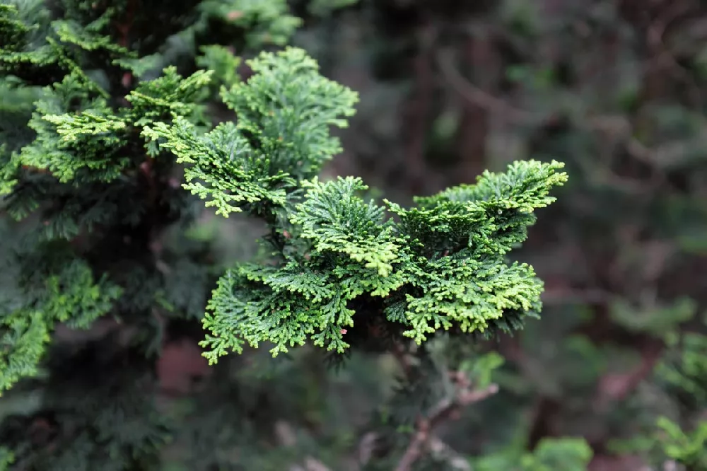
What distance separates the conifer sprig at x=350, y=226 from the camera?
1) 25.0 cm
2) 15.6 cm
1
